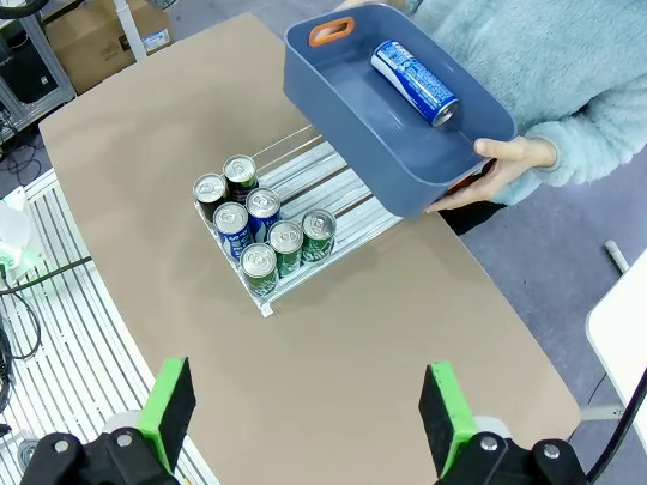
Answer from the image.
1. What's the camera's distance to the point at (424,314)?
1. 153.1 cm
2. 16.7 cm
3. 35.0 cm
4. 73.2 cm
4
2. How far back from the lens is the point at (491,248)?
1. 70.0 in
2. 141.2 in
1
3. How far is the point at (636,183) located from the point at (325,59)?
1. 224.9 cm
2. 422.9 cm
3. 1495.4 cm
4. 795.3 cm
1
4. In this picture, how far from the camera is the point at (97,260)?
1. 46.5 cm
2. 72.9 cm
2
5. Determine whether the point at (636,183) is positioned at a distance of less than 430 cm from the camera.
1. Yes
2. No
1
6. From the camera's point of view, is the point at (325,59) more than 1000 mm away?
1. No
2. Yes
1
